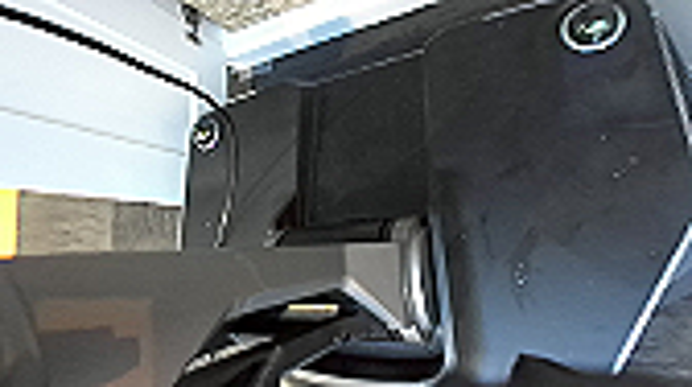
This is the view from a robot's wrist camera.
Question: Is it the spot at (x=294, y=352) or the spot at (x=84, y=327) that's closer to the camera?
Answer: spot at (x=84, y=327)

Question: Estimate, in the real 3D scene, the distance from the spot at (x=294, y=352) to the spot at (x=269, y=121). Use centimeters.
Answer: 40.5

Question: whether the spot at (x=269, y=121) is farther from the viewer than the spot at (x=121, y=356)
Write 1 for yes and 0 for no.
Answer: 1

